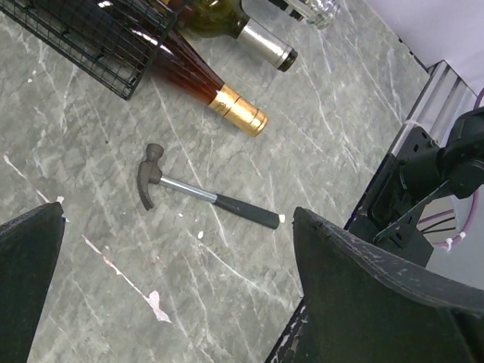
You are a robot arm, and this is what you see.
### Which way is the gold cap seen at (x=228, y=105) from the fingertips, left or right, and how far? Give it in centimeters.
4.0cm to the right.

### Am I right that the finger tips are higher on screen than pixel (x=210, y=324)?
Yes.

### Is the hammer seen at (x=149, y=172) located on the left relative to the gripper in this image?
Yes.

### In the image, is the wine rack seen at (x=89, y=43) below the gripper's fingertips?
No.

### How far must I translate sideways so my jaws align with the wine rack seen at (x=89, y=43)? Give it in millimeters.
100mm to the left.

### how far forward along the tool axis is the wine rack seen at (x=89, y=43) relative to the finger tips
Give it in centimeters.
~26.4cm.

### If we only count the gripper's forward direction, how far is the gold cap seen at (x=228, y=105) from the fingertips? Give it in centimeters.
~23.2cm.

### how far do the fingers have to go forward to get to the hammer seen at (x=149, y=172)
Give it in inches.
~6.4in.

